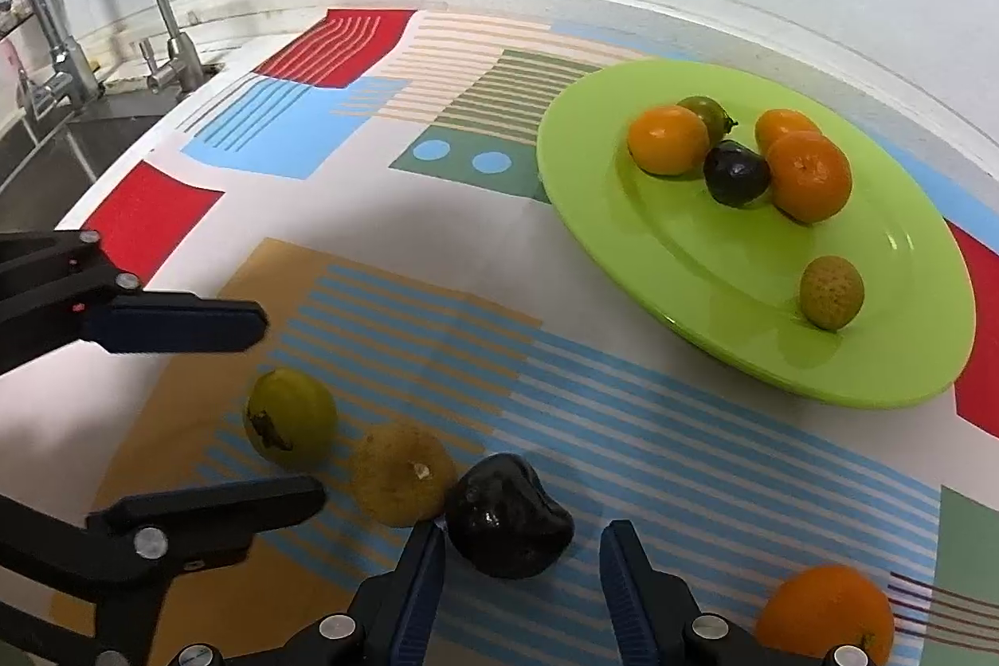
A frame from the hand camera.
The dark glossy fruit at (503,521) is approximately 2.5 centimeters in width.
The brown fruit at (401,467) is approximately 2.6 centimeters in width.
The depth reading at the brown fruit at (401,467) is 11.6 centimeters.
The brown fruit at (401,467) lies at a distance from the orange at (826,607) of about 11.0 centimeters.
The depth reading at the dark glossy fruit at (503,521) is 10.8 centimeters.
